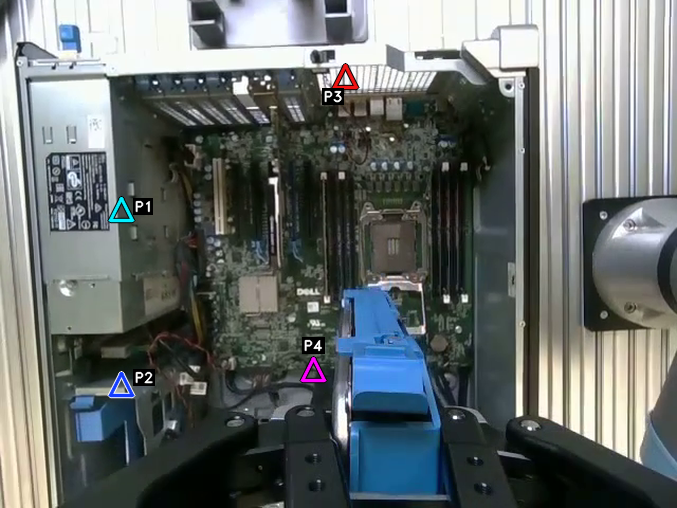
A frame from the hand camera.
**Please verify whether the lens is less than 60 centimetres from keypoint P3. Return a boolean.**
True

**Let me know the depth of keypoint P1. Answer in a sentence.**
It's roughly 35.5 centimetres from the lens.

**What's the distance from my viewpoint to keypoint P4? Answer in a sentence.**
I'd say 49.4 centimetres.

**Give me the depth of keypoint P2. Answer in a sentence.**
Its depth is about 37.8 centimetres.

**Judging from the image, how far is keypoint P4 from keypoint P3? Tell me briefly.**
Looks like 31.9 centimetres.

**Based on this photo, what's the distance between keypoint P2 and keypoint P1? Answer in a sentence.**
I get 15.9 centimetres.

